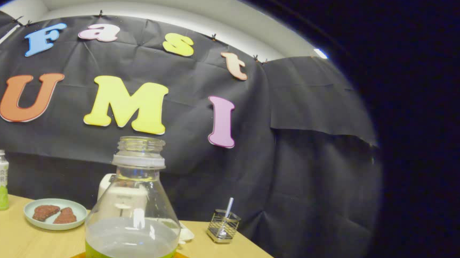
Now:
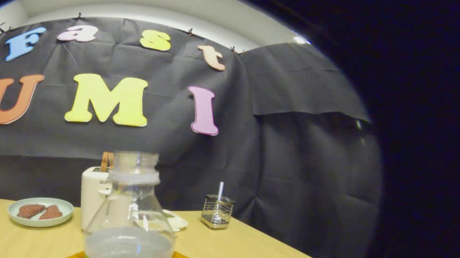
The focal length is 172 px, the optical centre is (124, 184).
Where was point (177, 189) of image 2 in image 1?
[188, 199]
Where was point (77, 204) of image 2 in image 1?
[90, 206]
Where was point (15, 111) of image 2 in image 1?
[34, 110]
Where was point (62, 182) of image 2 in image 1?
[79, 186]
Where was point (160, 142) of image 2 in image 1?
[176, 151]
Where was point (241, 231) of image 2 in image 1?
[243, 247]
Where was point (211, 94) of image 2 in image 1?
[231, 105]
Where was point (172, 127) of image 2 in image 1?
[190, 137]
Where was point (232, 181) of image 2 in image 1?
[241, 195]
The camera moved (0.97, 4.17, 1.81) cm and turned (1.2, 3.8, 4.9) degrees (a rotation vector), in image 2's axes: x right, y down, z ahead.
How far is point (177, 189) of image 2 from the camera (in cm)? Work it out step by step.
Match in image 1: (188, 199)
Lens distortion: small
With the camera's turn undone = (188, 199) rotated by (-1.2, -3.8, -4.9) degrees = (177, 197)
Disparity in y = 197 - 189 = 8 px, too small to triangulate
Depth ≈ 71.2 cm
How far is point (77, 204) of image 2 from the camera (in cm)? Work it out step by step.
Match in image 1: (90, 206)
Lens distortion: small
With the camera's turn undone = (90, 206) rotated by (-1.2, -3.8, -4.9) degrees = (80, 213)
Disparity in y = 213 - 204 = 9 px, too small to triangulate
Depth ≈ 65.4 cm
